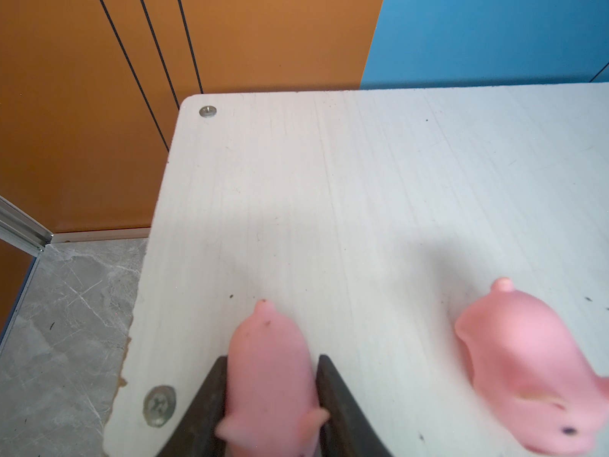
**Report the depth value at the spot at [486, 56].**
about 336mm

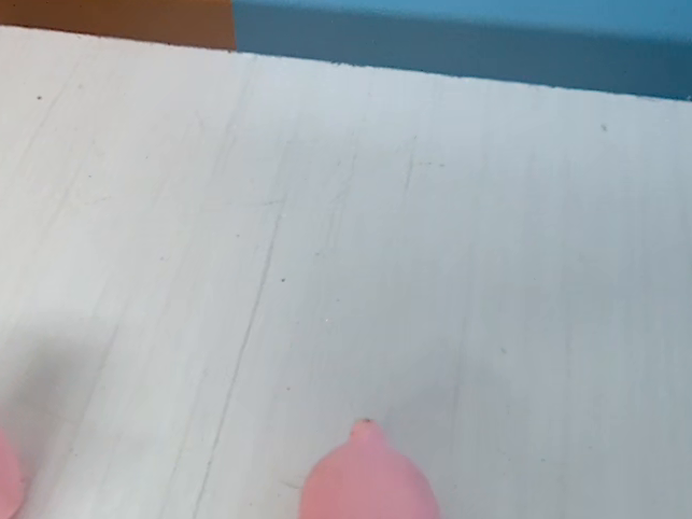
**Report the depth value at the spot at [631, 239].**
about 211mm

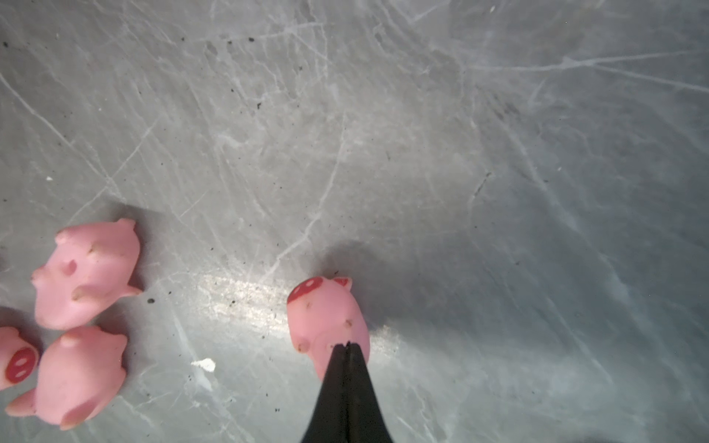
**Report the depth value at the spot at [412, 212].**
about 125mm

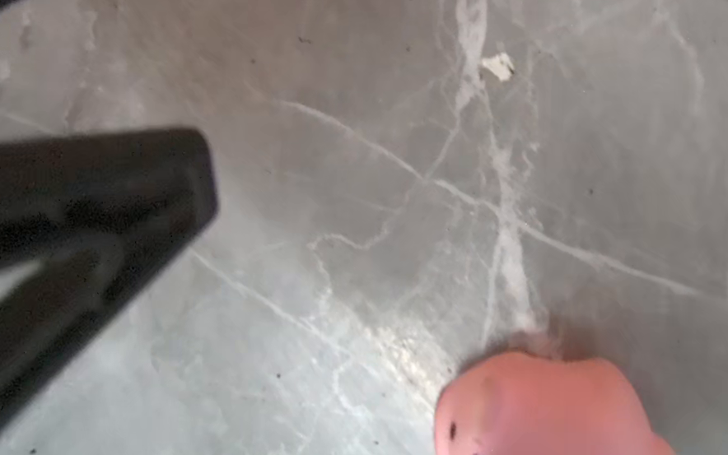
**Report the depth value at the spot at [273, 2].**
about 148mm

